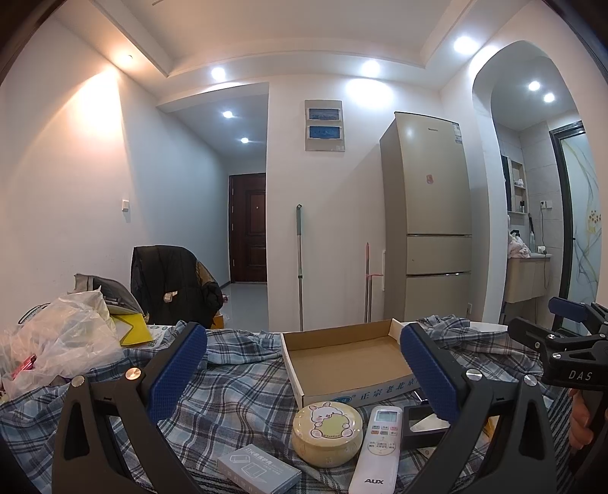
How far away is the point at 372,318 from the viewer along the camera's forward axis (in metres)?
1.802

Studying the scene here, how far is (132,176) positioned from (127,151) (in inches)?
9.61

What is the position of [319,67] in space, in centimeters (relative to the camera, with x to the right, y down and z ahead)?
(14.4, -169.2, 158.5)

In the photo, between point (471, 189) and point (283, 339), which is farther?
point (471, 189)

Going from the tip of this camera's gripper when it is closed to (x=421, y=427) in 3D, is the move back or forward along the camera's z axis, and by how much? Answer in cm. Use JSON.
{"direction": "forward", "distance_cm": 4.7}

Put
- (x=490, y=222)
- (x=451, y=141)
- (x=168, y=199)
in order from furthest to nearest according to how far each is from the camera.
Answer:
1. (x=168, y=199)
2. (x=490, y=222)
3. (x=451, y=141)

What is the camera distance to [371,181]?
68.80 inches

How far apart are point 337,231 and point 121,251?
183.6 cm

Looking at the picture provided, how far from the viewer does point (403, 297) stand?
1.373 meters

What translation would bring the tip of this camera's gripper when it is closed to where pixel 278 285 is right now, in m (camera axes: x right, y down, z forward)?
(-0.197, 0.191, 1.698)

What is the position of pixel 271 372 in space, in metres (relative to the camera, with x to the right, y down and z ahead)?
(-0.053, 0.191, 0.351)

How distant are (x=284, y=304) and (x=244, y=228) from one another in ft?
9.582

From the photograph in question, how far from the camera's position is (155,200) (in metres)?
2.050

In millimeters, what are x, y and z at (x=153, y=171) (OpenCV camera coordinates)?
(-1563, -886, 1949)

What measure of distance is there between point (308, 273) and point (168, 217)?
69.63 inches

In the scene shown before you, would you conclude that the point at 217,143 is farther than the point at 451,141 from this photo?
Yes

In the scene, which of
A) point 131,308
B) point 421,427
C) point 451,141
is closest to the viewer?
point 421,427

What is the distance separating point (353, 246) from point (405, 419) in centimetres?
163.8

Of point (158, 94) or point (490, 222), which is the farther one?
point (158, 94)

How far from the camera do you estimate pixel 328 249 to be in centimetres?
179.6

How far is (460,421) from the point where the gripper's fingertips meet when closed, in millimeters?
100

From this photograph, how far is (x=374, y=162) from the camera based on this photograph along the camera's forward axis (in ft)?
5.687

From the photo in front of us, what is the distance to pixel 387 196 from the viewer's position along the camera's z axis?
164.2 cm

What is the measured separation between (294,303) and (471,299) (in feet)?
4.891

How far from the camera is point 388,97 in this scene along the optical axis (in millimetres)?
1672

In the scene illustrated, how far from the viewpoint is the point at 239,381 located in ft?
1.000

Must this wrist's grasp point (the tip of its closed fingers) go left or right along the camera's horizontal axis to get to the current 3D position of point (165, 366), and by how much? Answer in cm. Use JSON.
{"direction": "left", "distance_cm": 4.9}
